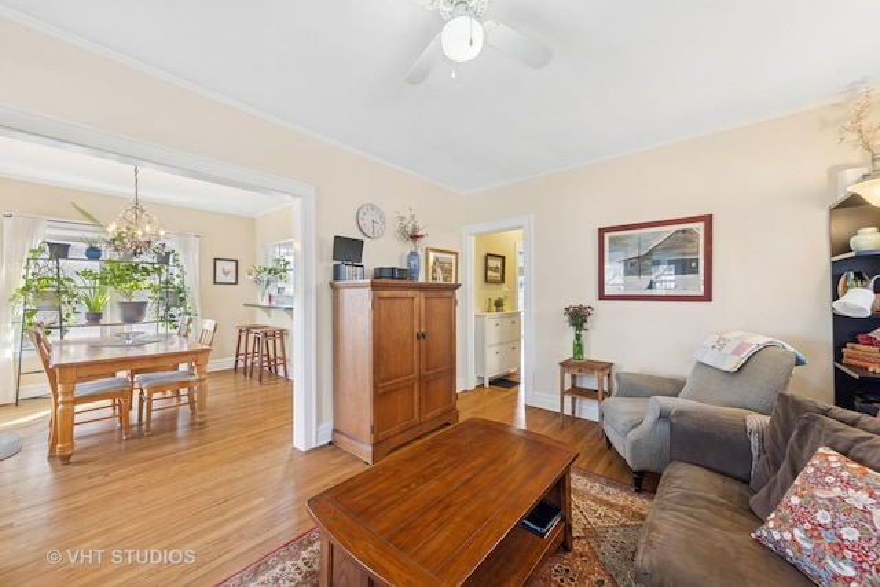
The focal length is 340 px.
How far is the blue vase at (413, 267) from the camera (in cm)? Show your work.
Endpoints: (414, 249), (414, 281)
Physical size ≈ 32.4 cm
Apparent size = 281 - 249 = 32 px
Depth = focal length · physical size / apparent size = 340 · 32.4 / 32 = 344.2 cm
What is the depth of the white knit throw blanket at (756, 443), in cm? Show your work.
Endpoints: (766, 415), (751, 477)
Physical size ≈ 29.2 cm
Apparent size = √((766 - 751)² + (477 - 415)²) = 64 px
Depth = focal length · physical size / apparent size = 340 · 29.2 / 64 = 155.1 cm
